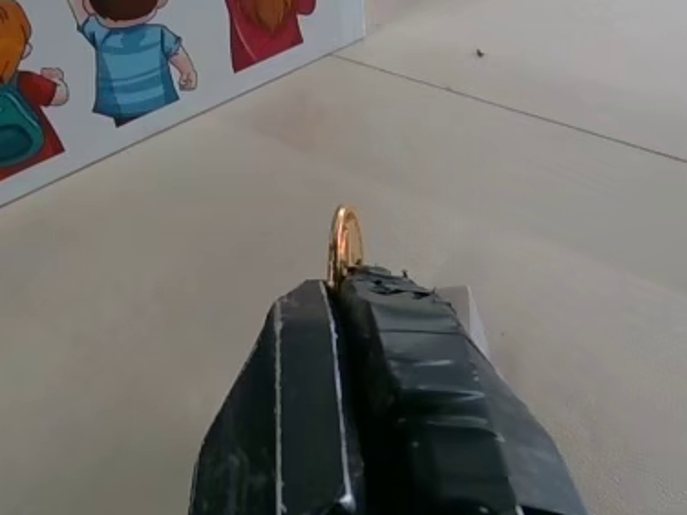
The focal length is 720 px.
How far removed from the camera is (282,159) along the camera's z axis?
0.188 m

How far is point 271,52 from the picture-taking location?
20.4cm

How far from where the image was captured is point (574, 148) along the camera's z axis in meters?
0.187

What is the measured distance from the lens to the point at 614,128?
0.630 feet

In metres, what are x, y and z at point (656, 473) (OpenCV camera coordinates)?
(0.052, 0.037, 0.130)

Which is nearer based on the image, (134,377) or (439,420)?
(439,420)

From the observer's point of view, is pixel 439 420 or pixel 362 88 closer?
pixel 439 420

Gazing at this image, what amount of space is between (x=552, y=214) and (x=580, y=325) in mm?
31

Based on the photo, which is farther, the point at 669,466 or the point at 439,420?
the point at 669,466

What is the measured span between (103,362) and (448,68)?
0.421 ft

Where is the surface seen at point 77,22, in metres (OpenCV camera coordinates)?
(-0.062, -0.054, 0.162)

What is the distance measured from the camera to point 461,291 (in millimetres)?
156

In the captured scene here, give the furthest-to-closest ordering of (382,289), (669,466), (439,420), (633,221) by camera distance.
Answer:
(633,221), (669,466), (382,289), (439,420)

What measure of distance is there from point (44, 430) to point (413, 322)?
0.092 m

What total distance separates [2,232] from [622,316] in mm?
143

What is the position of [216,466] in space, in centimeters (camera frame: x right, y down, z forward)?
(-1.2, 1.9, 6.4)

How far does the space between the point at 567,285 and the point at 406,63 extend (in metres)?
0.091

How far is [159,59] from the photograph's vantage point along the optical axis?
182mm

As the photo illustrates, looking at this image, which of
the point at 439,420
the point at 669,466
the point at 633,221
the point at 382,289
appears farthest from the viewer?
the point at 633,221

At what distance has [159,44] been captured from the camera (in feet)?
0.588

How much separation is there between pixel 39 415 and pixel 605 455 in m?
0.105

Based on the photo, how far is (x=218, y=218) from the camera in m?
0.174

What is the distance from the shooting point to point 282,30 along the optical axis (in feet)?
0.662
